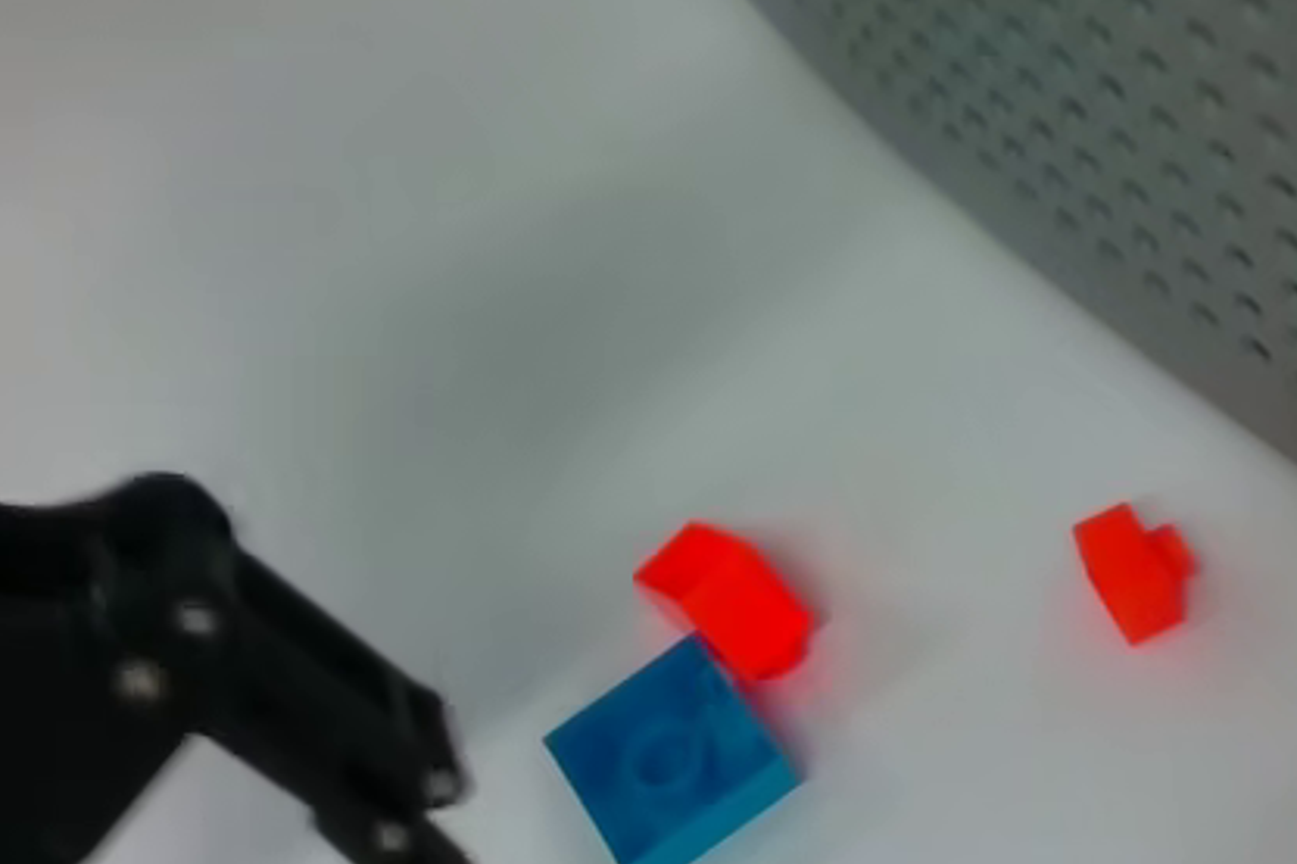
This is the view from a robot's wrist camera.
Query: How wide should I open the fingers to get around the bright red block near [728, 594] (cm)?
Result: 1.7 centimetres.
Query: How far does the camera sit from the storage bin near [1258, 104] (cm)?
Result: 22.8 centimetres.
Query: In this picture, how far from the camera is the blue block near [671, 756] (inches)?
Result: 12.3 inches.
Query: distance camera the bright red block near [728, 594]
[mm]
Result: 319 millimetres.
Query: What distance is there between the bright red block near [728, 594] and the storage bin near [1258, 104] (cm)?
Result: 12.6 centimetres.
